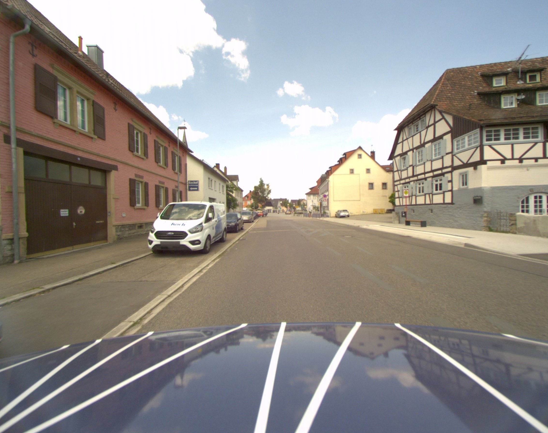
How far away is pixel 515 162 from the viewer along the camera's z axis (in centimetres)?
1142

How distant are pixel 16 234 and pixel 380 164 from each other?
46.7 meters

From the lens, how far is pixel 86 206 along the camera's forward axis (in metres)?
10.1

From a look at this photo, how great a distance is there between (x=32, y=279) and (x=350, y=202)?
141ft

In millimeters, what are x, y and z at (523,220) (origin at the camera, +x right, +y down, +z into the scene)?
(11652, 194, 9760)

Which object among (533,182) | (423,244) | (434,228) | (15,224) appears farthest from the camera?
(434,228)

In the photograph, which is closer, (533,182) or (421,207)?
(533,182)

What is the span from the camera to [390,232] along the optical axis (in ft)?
48.2

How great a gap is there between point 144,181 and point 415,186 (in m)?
20.2

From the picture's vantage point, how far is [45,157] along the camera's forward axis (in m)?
7.98

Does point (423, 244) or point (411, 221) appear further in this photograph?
point (411, 221)

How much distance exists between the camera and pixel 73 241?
30.8 ft

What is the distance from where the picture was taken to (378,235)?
13776 millimetres

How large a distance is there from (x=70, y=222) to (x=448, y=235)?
688 inches

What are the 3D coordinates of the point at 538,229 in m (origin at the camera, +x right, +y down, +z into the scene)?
(11.62, 0.59, 9.13)

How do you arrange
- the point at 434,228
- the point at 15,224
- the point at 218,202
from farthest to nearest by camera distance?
the point at 218,202
the point at 434,228
the point at 15,224

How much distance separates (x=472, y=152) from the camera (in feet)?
40.7

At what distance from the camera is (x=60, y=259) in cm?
825

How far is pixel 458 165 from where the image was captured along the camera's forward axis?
531 inches

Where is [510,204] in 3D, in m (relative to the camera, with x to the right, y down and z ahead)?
(13.20, -0.67, 11.64)

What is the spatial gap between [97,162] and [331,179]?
38.4 m

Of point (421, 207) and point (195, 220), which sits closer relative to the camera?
point (195, 220)

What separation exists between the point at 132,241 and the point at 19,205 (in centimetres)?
528
